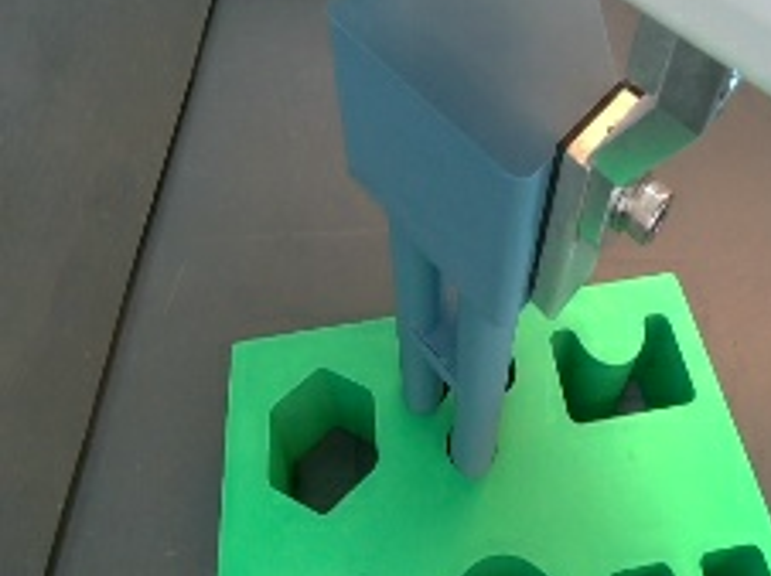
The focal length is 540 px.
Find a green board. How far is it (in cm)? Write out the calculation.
Pixel: (619, 489)
Edge pixels: (226, 499), (762, 499)
Size in the image = 762 - 226 = 536 px
Physical size ≈ 23.0 cm
Distance = focal length * physical size / size in the image = 540 * 23.0 / 536 = 23.2 cm
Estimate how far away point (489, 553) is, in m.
0.22
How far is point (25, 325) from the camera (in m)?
0.28
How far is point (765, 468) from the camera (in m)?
0.28
